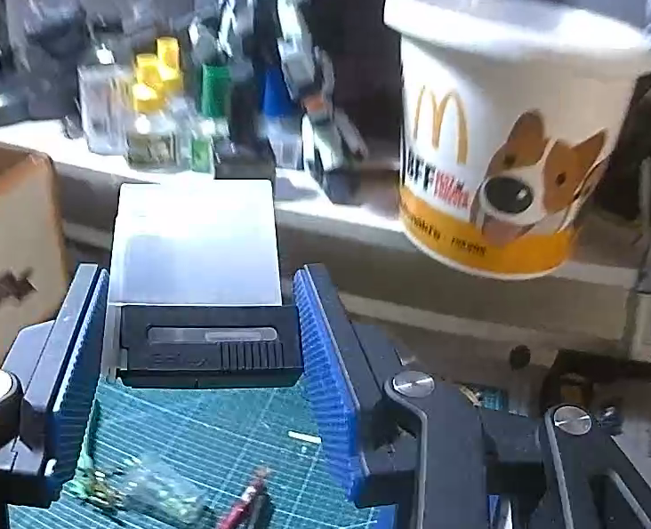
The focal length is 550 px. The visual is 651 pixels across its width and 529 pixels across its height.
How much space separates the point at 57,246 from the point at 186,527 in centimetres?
26.2

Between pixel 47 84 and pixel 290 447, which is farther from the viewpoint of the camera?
pixel 47 84

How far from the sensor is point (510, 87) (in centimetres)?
25.4

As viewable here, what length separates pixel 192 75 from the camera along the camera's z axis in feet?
1.323

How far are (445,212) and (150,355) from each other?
235 mm

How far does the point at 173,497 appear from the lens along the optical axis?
31.9 cm

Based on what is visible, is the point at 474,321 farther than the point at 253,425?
Yes

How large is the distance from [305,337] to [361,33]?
0.310 m

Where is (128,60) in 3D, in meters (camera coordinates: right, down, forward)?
(-0.152, -0.159, 0.388)

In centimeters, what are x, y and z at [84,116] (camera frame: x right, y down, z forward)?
(-19.3, -11.6, 39.9)

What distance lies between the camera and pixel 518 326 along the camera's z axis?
0.478 m

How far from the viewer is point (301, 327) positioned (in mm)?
120

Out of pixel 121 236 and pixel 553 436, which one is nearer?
pixel 553 436

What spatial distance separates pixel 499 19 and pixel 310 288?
0.966ft

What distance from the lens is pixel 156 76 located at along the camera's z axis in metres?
0.372

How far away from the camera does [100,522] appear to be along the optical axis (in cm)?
30.7

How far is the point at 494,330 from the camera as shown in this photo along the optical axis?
47.3 centimetres

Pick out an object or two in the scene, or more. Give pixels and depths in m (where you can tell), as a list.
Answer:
- clear-lidded case (197, 282)
- green cutting mat (293, 468): 0.368 m
